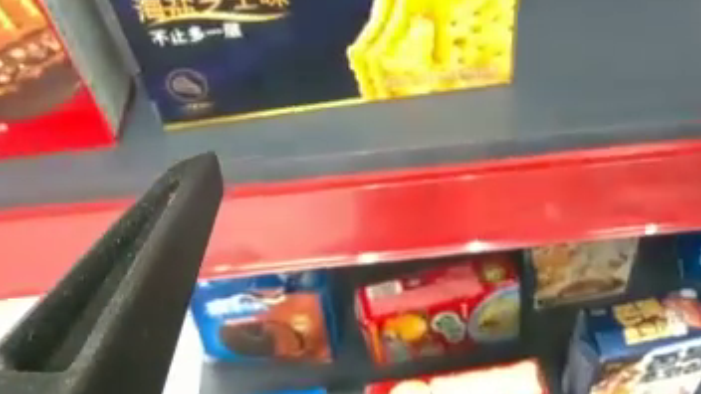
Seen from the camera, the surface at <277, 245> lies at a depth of 28.4 cm.
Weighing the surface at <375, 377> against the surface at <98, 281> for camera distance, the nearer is the surface at <98, 281>.
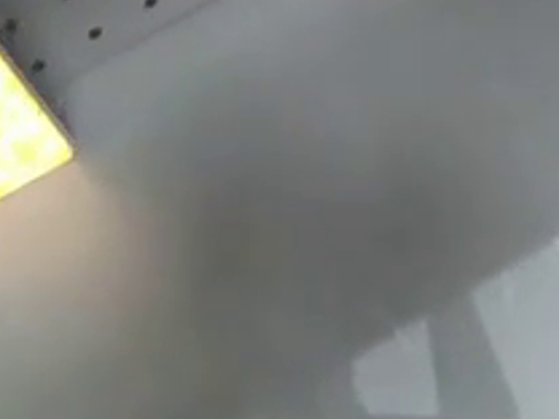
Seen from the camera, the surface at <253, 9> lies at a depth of 34.7 cm.
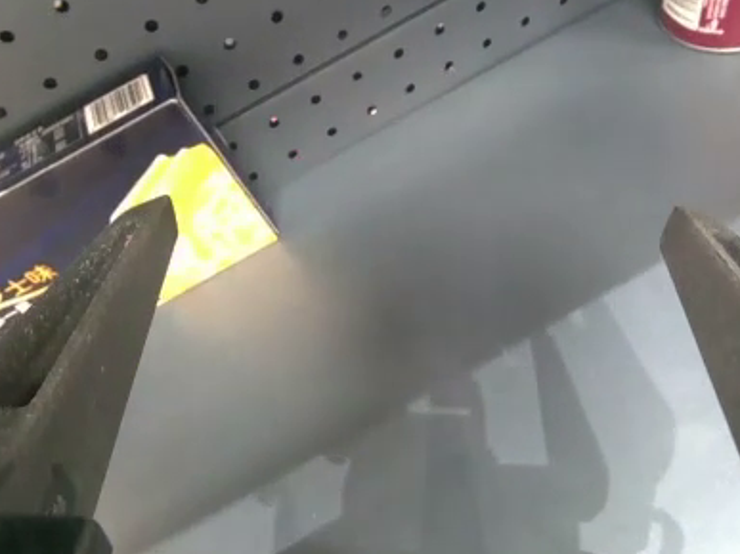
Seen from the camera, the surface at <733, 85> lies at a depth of 31.1 cm.
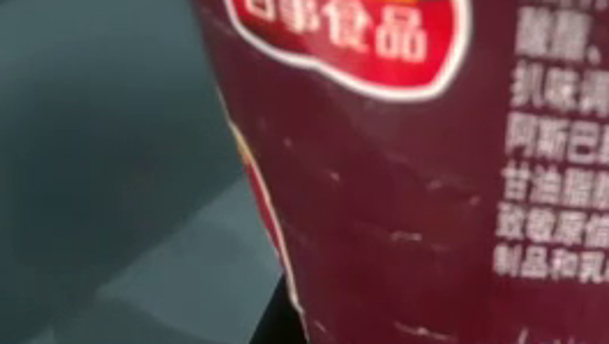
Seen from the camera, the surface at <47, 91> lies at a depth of 34.8 cm.
